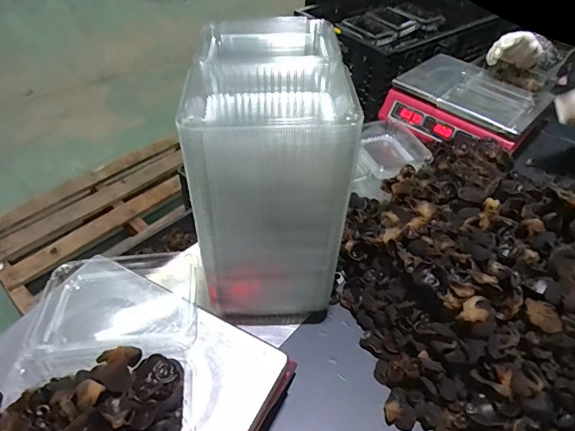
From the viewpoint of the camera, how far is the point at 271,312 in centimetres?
58.4

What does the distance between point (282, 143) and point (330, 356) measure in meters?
0.335

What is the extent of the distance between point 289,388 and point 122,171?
4.884 ft

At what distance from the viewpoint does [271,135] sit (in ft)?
1.185

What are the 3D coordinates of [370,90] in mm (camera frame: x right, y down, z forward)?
(242, -366, 1173)

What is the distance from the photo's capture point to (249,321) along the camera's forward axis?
1.963ft

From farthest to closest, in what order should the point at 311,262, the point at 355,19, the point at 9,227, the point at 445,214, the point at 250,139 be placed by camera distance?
the point at 9,227
the point at 355,19
the point at 445,214
the point at 311,262
the point at 250,139

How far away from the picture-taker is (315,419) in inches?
19.75

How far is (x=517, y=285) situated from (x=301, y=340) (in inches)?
11.33

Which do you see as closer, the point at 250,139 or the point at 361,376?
the point at 250,139

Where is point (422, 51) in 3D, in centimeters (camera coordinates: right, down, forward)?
(38.6, -47.0, 115.1)

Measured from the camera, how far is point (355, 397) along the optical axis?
523 mm

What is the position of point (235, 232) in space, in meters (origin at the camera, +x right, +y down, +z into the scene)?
(-0.059, 0.019, 0.461)

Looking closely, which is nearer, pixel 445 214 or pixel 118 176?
pixel 445 214

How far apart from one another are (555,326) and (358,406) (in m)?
0.248

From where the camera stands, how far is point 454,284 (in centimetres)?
48.1

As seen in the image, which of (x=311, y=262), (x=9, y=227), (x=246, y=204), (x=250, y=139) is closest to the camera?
(x=250, y=139)

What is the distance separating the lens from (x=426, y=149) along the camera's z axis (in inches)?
33.36

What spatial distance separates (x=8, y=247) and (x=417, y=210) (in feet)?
5.102

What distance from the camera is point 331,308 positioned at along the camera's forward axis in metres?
0.614

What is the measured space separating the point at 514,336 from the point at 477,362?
0.050 metres

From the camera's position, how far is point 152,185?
5.571 feet

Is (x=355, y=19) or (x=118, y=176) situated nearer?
(x=355, y=19)
